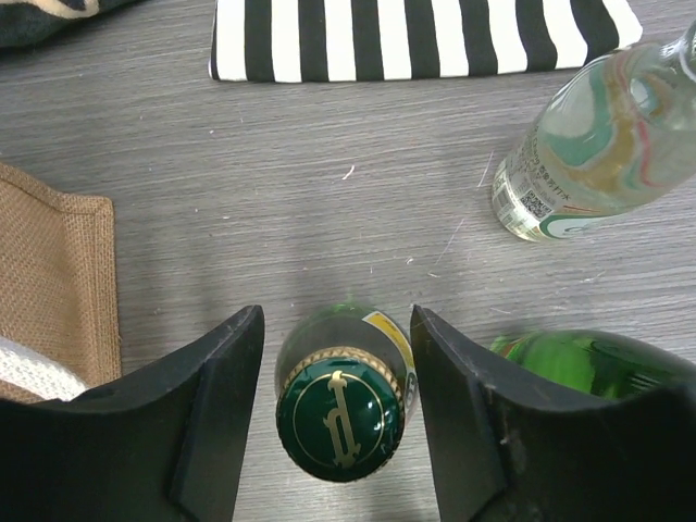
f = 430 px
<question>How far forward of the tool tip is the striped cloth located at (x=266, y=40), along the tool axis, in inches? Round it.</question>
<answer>9</answer>
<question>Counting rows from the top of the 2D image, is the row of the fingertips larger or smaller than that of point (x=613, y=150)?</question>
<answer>larger</answer>
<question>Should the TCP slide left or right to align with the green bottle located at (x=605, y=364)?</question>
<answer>right</answer>
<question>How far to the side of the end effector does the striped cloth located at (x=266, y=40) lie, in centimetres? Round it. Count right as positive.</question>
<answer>-5</answer>
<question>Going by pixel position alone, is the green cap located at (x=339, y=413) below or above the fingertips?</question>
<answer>below</answer>
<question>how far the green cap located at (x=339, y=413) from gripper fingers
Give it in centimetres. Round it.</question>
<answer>6</answer>
